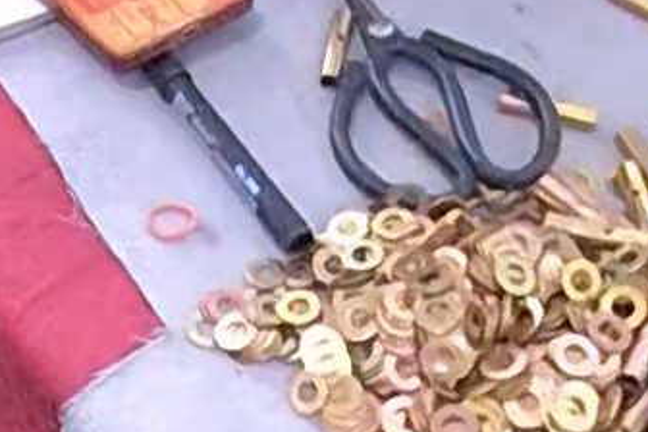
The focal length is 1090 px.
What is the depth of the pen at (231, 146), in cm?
46.1
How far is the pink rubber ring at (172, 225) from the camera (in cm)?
45.5
